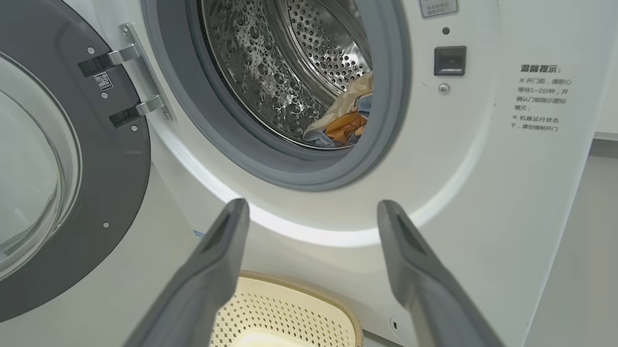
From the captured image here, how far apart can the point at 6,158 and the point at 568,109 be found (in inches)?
19.98

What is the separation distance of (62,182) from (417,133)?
1.332 ft

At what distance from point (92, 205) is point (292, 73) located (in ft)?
1.419

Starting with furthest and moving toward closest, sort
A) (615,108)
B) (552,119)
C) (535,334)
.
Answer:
(615,108)
(535,334)
(552,119)

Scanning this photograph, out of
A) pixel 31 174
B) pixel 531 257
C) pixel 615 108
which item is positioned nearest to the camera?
pixel 531 257

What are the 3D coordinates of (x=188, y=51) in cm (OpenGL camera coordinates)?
(-15.3, 15.5, -41.3)

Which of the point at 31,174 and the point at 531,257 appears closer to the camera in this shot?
the point at 531,257

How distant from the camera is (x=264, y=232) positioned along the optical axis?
0.479m

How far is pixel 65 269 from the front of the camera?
0.427m

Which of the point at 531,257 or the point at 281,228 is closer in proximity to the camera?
the point at 531,257

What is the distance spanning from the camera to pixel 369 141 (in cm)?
30.8

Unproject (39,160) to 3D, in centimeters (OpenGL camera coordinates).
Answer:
(-31.0, 1.5, -36.4)

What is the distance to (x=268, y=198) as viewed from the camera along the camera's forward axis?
46.2 cm

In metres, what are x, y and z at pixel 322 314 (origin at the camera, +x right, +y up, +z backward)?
(0.018, -0.204, -0.476)

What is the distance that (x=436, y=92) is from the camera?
0.254m

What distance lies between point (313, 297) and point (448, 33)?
0.381m

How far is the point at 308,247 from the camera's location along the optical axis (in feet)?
1.460

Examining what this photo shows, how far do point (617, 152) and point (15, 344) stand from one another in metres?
1.401

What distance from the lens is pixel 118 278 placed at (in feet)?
2.586

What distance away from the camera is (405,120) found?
28.3 centimetres

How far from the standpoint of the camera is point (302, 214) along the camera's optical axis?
1.451 feet

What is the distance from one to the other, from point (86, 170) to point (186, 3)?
24.1 centimetres
